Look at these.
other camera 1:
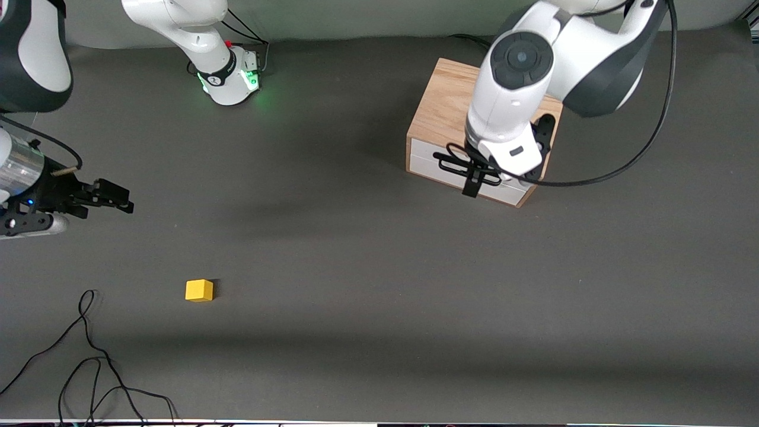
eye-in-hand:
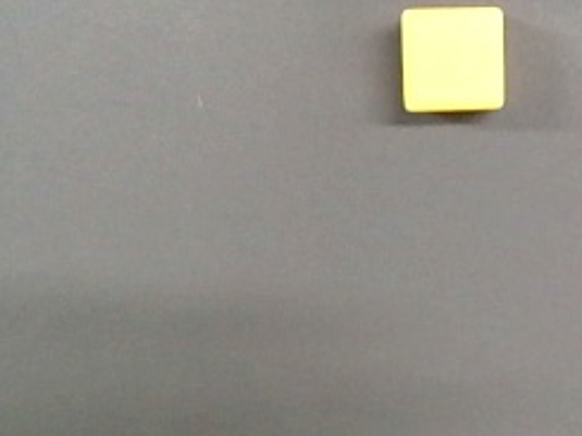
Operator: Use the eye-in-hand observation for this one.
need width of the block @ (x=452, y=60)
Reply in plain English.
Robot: The block @ (x=452, y=60): about 53 millimeters.
